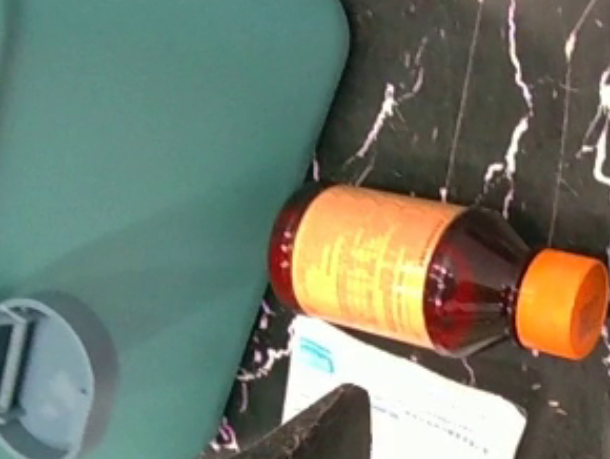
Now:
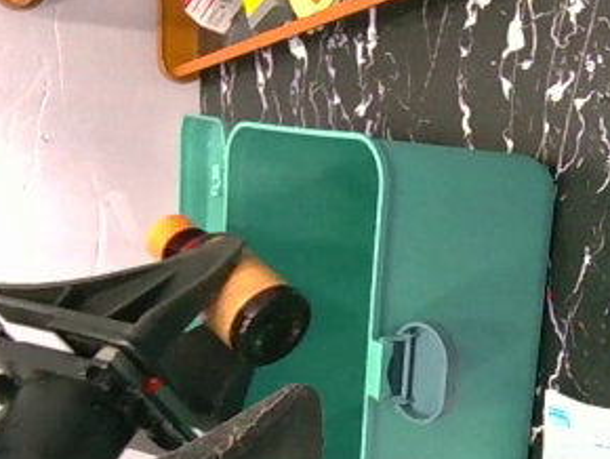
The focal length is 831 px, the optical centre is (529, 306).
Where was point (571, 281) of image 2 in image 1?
[356, 136]
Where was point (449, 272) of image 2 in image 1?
[131, 104]
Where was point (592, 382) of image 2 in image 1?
hidden
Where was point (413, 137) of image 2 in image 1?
out of view
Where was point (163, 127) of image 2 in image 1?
out of view
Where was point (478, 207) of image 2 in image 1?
out of view
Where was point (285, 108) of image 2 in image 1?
out of view
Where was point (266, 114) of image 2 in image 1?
out of view
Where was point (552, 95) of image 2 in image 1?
out of view
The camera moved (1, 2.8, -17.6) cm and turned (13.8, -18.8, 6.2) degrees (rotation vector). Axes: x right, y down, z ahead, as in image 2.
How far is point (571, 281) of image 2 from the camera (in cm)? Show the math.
Same point in image 1: (356, 136)
Lens distortion: small
With the camera's turn undone = (356, 136) rotated by (-13.8, 18.8, -6.2) degrees = (627, 345)
Parallax in y = 345 - 281 = 64 px
Pixels from centre = 345 - 306 = 39 px
Depth = (focal length × move down - pixels from centre × move ahead) / parallax = (831 × 2.8 - 39 × (-17.6)) / 64 = (2326.8 - (-686.4)) / 64 = 3013.2 / 64 = 47.1 cm
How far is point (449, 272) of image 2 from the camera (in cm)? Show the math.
Same point in image 1: (131, 104)
Lens distortion: small
With the camera's turn undone = (131, 104) rotated by (-13.8, 18.8, -6.2) degrees = (429, 343)
Parallax in y = 343 - 272 = 71 px
Pixels from centre = 343 - 306 = 37 px
Depth = (focal length × move down - pixels from centre × move ahead) / parallax = (831 × 2.8 - 37 × (-17.6)) / 71 = (2326.8 - (-651.2)) / 71 = 2978 / 71 = 41.9 cm
